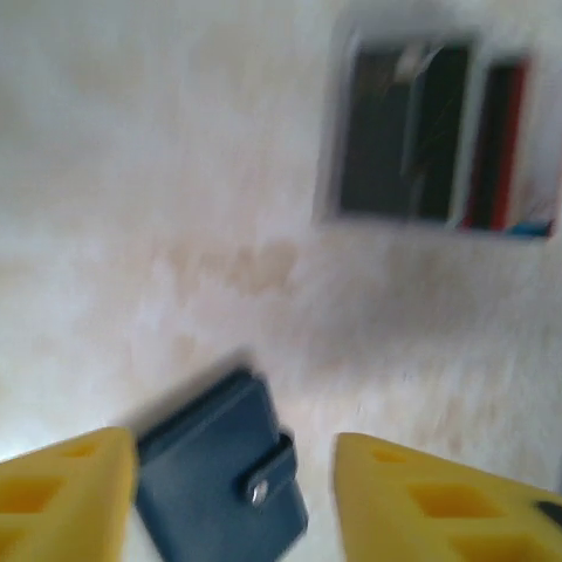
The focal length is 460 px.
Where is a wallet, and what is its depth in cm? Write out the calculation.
Position in the image: (218, 497)
Edge pixels: (143, 519), (293, 446)
Apparent size = √((293 - 143)² + (519 - 446)²) = 167 px
Real size ≈ 7.9 cm
Distance from the camera = focal length · real size / apparent size = 460 · 7.9 / 167 = 21.8 cm
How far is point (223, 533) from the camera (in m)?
0.21
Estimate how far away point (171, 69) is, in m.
0.18
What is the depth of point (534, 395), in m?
0.50
